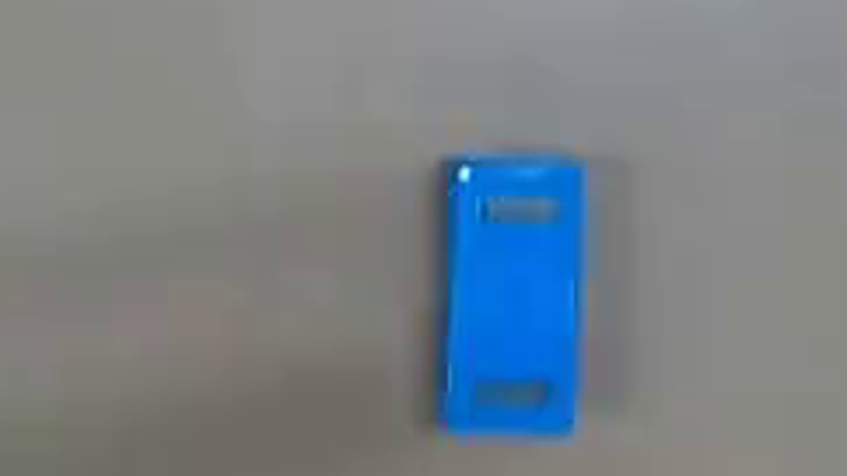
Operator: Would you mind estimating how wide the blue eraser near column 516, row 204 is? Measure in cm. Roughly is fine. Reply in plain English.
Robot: The breadth of the blue eraser near column 516, row 204 is about 5 cm.
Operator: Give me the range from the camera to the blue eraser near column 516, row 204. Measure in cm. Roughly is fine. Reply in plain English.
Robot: The blue eraser near column 516, row 204 has a depth from the camera of 53 cm.
